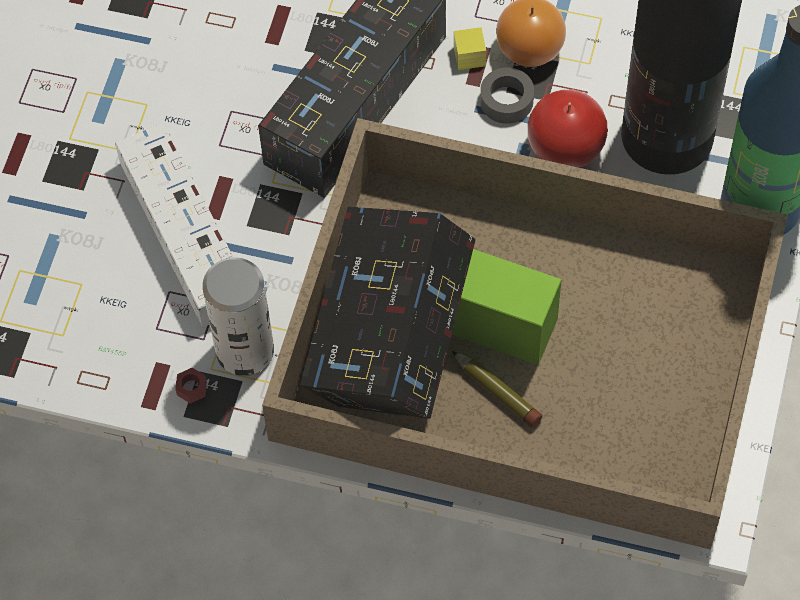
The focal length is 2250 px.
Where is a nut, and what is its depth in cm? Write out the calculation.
Location: (194, 393)
Endpoints: (189, 402), (192, 368)
Apparent size = √((192 − 189)² + (402 − 368)²) = 34 px
Physical size ≈ 3.1 cm
Distance = focal length × physical size / apparent size = 2250 × 3.1 / 34 = 205.1 cm
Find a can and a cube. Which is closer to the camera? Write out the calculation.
Can: pixel (238, 316), depth ≈ 192.4 cm
Cube: pixel (469, 48), depth ≈ 215.8 cm
Depths: 192.4 < 215.8
Closer: can
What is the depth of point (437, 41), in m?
2.180
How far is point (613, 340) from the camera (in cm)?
203.8
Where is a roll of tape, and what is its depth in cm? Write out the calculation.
Location: (507, 80)
Endpoints: (507, 67), (507, 123)
Apparent size = 123 − 67 = 56 px
Physical size ≈ 5.6 cm
Distance = focal length × physical size / apparent size = 2250 × 5.6 / 56 = 225.0 cm
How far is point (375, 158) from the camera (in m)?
2.102
